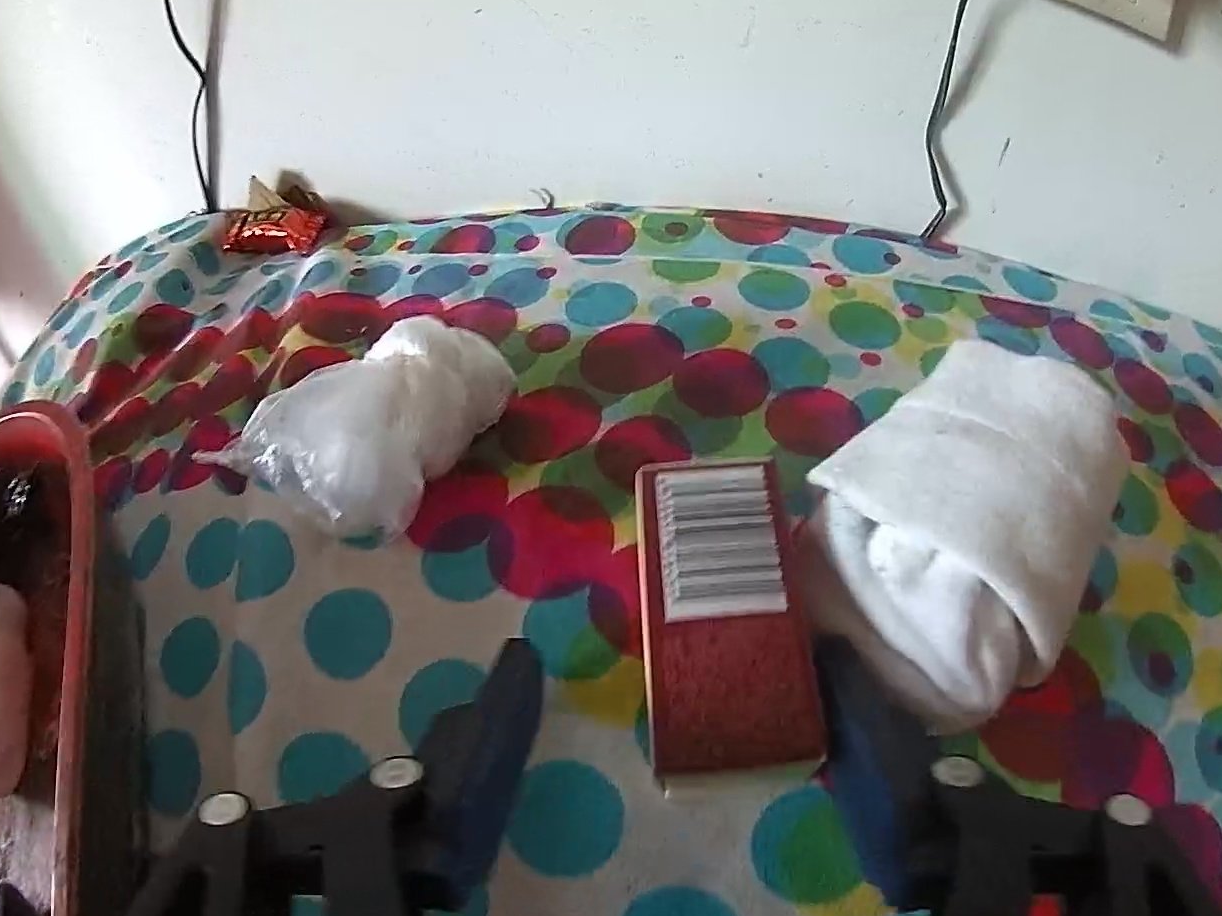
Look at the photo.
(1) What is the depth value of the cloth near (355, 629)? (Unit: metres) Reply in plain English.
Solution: The camera is 0.135m from the cloth near (355, 629).
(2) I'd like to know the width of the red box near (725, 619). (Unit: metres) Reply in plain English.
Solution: About 0.028m across.
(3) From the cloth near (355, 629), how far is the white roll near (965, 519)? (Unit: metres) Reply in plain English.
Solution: Looks like 0.136m.
